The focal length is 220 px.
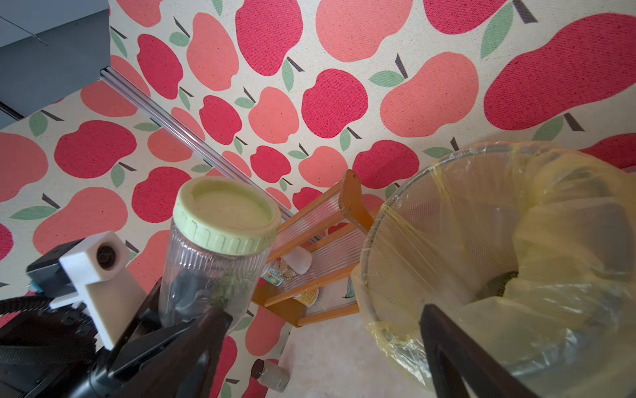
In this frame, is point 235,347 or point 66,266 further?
point 235,347

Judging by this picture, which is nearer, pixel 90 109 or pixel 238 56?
pixel 238 56

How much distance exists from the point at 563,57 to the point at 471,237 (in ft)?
0.954

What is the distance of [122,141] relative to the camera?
0.700m

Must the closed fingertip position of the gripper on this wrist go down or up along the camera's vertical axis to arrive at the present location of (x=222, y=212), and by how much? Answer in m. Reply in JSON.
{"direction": "up", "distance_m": 0.036}

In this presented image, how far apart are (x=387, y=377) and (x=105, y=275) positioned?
1.683 feet

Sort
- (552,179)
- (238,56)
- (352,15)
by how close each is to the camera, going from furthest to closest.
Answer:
(238,56) > (352,15) > (552,179)

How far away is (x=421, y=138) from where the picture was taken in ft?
1.671

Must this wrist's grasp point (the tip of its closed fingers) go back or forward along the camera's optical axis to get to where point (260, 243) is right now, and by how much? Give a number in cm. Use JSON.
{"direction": "forward", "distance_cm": 6.4}

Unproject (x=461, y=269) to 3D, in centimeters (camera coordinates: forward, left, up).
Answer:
(36.6, -23.4, -11.8)

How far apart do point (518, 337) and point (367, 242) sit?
183mm

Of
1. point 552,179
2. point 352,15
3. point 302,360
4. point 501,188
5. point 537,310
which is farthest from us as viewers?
point 302,360

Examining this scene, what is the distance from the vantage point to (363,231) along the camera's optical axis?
0.389 meters

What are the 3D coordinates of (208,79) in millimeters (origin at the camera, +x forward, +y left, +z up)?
(626, 312, 295)

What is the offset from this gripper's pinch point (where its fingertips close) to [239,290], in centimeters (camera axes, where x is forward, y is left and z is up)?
(7.7, 6.3, -2.1)

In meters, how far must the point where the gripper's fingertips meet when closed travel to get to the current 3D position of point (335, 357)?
0.599

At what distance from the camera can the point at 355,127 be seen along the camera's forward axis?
21.88 inches

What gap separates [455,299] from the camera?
349 mm

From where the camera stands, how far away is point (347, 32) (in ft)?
1.392

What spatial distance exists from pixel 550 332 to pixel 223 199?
24.6cm

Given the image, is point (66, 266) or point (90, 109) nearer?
point (66, 266)

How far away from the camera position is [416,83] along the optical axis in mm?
440

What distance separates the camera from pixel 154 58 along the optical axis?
638 millimetres

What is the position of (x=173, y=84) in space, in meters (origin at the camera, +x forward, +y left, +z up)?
(0.683, 0.450, 0.310)

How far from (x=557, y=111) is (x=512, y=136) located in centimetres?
6.7

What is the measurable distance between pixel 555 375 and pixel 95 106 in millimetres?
1054

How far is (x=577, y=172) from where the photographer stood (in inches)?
6.70
